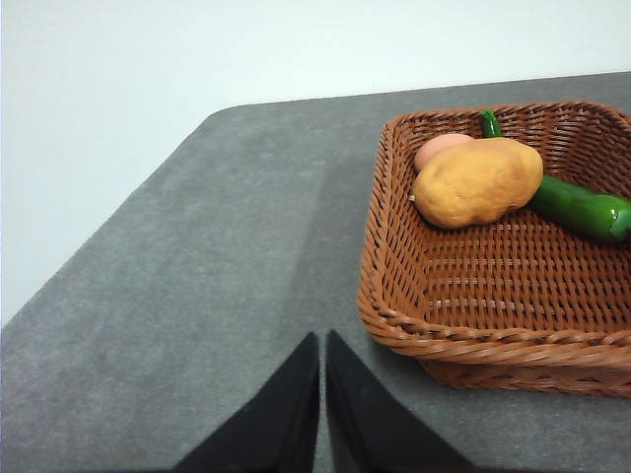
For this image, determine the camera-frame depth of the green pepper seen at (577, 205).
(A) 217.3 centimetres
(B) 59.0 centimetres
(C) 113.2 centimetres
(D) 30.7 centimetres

D

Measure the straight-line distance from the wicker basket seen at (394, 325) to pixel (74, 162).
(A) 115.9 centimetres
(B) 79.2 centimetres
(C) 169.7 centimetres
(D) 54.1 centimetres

B

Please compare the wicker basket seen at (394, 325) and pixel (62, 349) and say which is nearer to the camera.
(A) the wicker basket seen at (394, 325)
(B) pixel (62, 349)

A

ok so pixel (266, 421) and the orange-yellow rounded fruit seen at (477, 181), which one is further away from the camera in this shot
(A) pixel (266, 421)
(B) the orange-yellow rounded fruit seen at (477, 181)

B

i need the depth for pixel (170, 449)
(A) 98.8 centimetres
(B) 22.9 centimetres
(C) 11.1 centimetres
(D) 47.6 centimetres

B

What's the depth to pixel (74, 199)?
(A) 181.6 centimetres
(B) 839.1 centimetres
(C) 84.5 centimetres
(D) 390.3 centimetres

C

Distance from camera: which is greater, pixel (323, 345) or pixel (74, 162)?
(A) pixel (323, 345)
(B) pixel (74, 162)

B

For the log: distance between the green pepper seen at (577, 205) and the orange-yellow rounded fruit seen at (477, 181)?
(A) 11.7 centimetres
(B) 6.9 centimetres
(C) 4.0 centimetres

B

